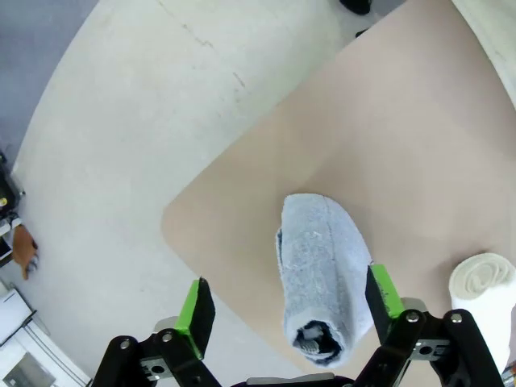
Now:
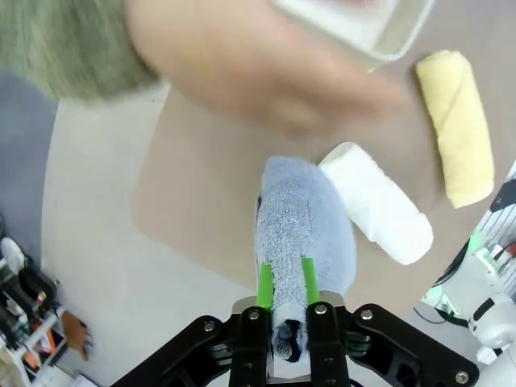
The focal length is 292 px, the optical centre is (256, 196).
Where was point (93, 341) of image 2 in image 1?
[39, 264]
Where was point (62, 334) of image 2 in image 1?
[10, 245]
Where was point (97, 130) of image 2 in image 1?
[127, 50]
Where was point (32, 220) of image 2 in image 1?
[20, 119]
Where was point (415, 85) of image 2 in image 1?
out of view
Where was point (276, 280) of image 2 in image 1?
moved
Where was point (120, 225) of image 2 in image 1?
[111, 162]
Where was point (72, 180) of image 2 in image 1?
[77, 93]
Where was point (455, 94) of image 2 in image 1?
out of view
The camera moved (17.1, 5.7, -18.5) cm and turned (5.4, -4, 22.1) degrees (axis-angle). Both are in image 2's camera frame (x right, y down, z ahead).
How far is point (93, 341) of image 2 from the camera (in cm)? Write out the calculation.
In image 1: (39, 264)
Lens distortion: too large to triangulate
Depth by eye ≈ 214.3 cm
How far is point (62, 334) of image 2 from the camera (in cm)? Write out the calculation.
In image 1: (10, 245)
Lens distortion: too large to triangulate
Depth by eye ≈ 219.6 cm
